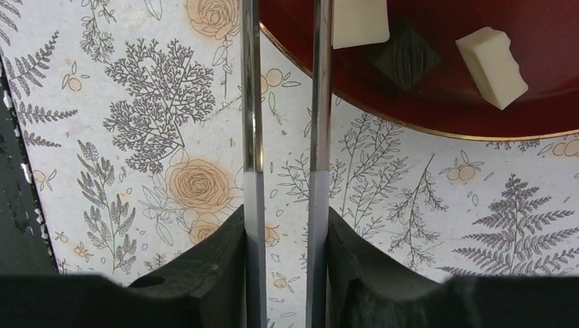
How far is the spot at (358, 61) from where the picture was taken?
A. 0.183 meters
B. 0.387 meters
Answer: A
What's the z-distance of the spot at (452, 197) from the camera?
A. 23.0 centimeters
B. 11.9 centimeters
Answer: A
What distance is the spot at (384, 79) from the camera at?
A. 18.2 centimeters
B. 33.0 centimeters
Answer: A
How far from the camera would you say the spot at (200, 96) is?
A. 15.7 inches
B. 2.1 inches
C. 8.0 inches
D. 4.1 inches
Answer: C
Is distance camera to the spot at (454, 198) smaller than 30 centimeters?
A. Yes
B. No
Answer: A
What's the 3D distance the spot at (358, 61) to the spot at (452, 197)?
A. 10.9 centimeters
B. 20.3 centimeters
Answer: A
